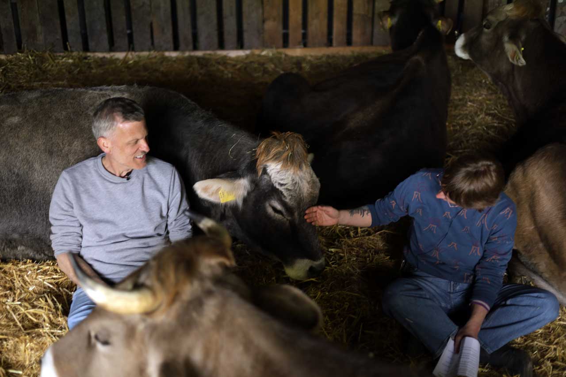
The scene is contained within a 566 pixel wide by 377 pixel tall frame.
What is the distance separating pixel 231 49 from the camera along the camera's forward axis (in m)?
8.98

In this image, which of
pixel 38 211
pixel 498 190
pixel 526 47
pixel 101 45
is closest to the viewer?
pixel 498 190

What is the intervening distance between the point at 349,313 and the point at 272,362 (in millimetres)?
2515

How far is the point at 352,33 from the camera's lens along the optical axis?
9227mm

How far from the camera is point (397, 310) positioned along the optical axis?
3811 millimetres

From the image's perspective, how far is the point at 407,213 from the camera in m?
4.01

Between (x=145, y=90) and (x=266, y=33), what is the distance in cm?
450

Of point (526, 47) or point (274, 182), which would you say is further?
point (526, 47)

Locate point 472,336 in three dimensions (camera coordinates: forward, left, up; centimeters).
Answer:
(338, -122, -95)

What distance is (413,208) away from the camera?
152 inches

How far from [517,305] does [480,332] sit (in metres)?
0.33

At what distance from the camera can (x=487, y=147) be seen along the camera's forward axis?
22.3 ft

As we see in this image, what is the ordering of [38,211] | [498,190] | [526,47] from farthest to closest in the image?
[526,47], [38,211], [498,190]

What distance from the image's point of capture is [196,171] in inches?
182

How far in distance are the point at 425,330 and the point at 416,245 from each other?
2.16 ft

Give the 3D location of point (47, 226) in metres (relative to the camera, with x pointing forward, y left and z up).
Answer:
(4.71, 2.11, -0.34)

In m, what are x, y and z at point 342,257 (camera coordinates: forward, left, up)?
(4.86, -0.55, -0.64)

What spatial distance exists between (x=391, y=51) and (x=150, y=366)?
7.95 m

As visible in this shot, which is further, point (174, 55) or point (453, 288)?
point (174, 55)

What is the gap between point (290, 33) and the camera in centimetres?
909

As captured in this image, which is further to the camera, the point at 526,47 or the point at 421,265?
the point at 526,47

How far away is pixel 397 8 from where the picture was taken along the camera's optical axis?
812 centimetres

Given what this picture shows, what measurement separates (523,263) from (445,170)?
166 cm
